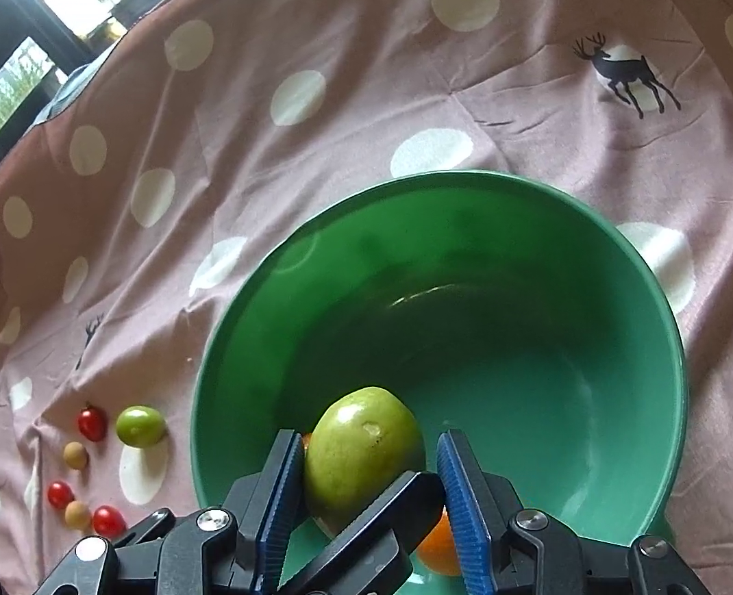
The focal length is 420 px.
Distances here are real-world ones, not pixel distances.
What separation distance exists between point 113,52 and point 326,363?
515mm

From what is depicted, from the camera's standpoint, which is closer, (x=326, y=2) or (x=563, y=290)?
(x=563, y=290)

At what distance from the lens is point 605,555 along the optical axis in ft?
0.212

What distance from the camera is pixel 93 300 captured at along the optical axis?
435 mm

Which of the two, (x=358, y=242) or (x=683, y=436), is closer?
(x=683, y=436)

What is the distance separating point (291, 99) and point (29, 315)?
0.519 m

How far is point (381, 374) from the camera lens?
0.235 meters

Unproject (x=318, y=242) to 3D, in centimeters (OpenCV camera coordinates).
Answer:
(-2.5, -2.9, 21.9)

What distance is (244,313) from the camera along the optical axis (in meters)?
0.209

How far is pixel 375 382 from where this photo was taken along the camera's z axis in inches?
9.22

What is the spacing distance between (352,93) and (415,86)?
0.207 ft

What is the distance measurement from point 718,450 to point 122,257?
554 mm

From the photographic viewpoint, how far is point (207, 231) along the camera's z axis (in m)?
0.389

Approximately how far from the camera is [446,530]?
144 mm

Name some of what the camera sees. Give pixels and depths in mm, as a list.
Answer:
- green bowl (673, 357): 109 mm
- large green fruit (365, 446): 105 mm
- small green fruit (140, 426): 272 mm
- pink dotted cloth (509, 103): 316 mm

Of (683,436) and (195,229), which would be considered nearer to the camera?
(683,436)

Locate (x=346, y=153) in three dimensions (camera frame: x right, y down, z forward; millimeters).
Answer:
(-17, -126, 356)

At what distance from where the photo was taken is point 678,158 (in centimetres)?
23.6
